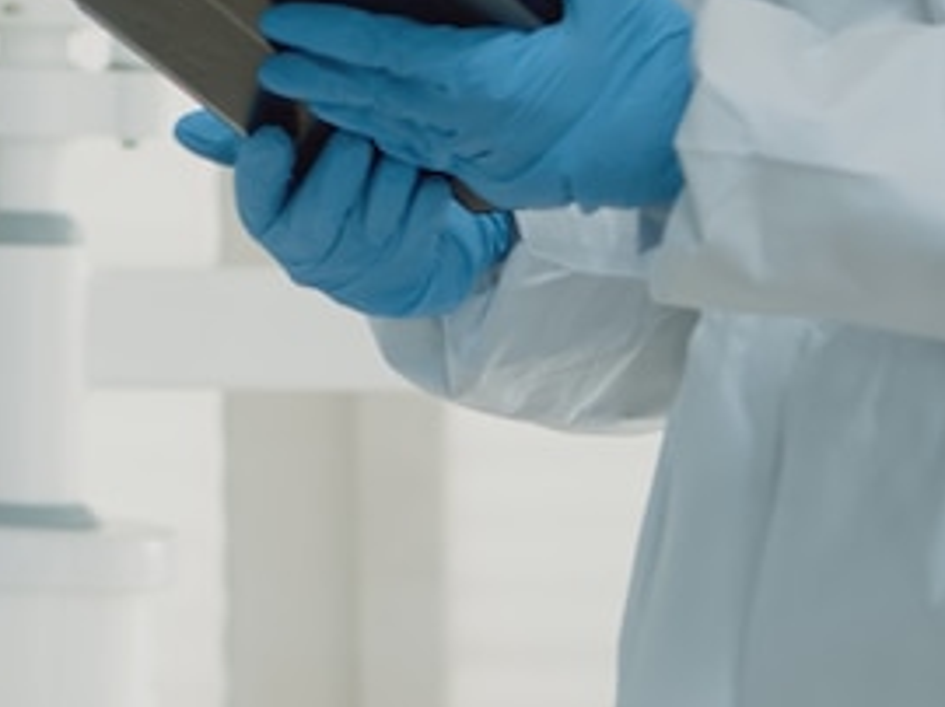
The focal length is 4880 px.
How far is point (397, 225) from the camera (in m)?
1.921
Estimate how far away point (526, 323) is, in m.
2.015
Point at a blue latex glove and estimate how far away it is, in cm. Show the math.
Location: (512, 78)
Edges: (260, 75), (687, 75)
Apparent size = 687 − 260 = 427 px
Actual size ≈ 15.6 cm
Depth = focal length × actual size / apparent size = 4880 × 15.6 / 427 = 178.3 cm
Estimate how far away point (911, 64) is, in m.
1.768
